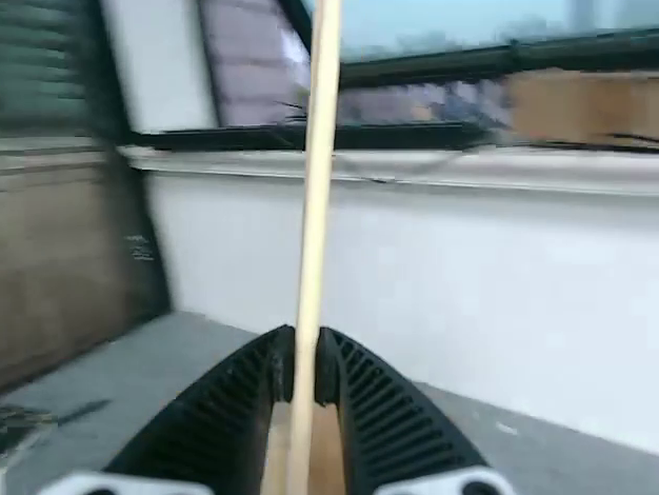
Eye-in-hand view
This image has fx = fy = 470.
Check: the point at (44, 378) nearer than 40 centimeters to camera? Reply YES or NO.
NO
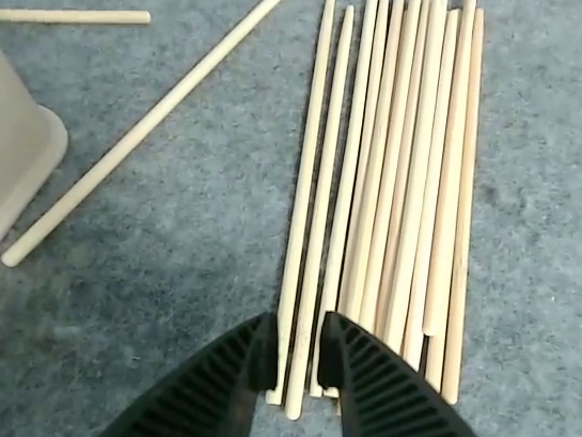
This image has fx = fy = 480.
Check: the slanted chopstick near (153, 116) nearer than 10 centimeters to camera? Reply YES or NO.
NO
